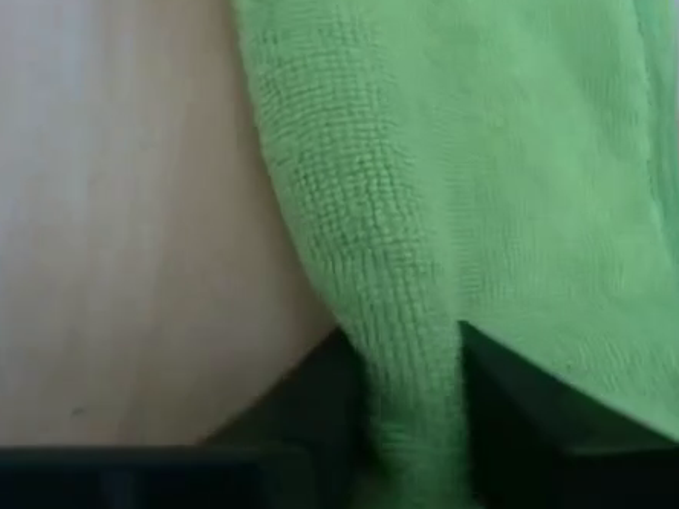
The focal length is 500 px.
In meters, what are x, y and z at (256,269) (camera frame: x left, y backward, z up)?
(0.014, -0.084, -0.003)

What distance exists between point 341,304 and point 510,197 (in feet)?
0.214

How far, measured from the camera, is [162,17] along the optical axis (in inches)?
3.21

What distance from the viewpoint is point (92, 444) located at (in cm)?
7.0

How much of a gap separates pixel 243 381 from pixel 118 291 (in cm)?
2.4

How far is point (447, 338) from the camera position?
88 millimetres

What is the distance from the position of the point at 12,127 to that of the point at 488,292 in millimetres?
97

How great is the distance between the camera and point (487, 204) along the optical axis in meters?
0.123

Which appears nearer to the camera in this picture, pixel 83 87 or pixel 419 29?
pixel 83 87

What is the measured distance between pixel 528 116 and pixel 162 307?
0.113 meters

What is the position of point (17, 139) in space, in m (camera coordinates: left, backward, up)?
(0.044, -0.069, 0.016)

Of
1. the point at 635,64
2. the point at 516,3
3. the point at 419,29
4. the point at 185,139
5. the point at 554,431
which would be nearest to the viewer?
the point at 554,431

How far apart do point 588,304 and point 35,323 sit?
0.134m

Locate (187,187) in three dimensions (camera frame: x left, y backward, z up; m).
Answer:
(0.024, -0.080, 0.011)

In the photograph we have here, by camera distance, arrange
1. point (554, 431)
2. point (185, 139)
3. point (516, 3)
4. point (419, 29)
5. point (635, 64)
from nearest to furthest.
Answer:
point (554, 431) → point (185, 139) → point (419, 29) → point (516, 3) → point (635, 64)

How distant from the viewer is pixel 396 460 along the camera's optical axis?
85 mm

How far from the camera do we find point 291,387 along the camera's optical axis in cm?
7.3

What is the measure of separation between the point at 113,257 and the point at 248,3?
0.053 m

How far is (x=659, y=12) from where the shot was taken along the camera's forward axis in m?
0.188

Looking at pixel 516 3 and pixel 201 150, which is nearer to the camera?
pixel 201 150

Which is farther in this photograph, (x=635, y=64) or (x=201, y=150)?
(x=635, y=64)

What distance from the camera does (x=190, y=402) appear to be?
77mm

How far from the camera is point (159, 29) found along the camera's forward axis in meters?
0.081
